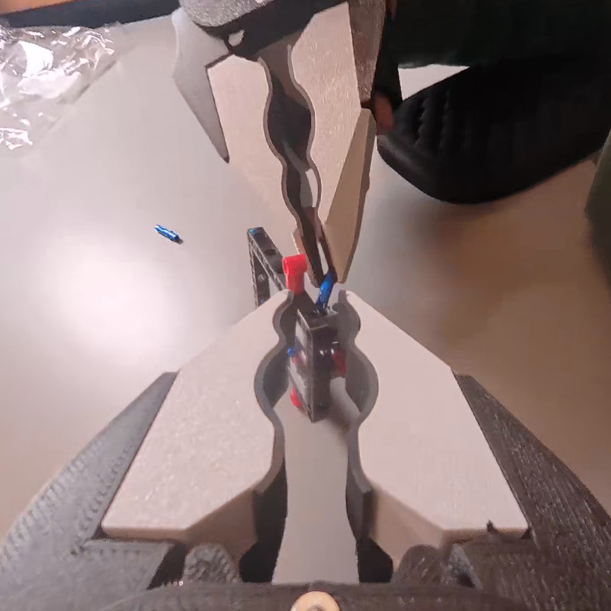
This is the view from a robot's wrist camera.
1. Compare the depth of the spot at pixel (392, 19) and the spot at pixel (83, 62). Which is farther?
the spot at pixel (83, 62)
2. I need the depth offset of the spot at pixel (324, 244) relative to the spot at pixel (463, 474), please. In centimeters, please.
9.7 centimeters
3. Check if the spot at pixel (318, 176) is closer to camera than the spot at pixel (136, 45). Yes or no?
yes
4. From this vantage point, how far off is the spot at pixel (500, 20)? In centimeters, please.
28.7 centimeters
5. Taking depth into account, what's the distance between the spot at pixel (463, 474) and the spot at pixel (318, 176)? In centimeters, please.
12.6 centimeters
